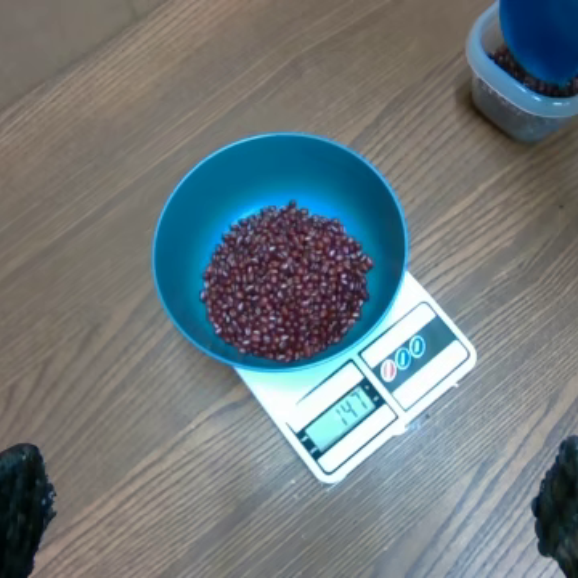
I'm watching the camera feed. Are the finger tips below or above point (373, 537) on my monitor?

Above

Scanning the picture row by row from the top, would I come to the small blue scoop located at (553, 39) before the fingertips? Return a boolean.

True

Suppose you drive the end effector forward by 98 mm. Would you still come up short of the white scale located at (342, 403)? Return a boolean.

True

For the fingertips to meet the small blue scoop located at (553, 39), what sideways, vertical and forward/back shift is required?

180 mm right, 71 mm up, 345 mm forward

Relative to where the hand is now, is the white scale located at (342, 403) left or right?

Right

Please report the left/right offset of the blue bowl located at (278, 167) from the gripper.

19 mm left

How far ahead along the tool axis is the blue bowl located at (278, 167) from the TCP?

320 mm

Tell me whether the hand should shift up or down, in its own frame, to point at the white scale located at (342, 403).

Down

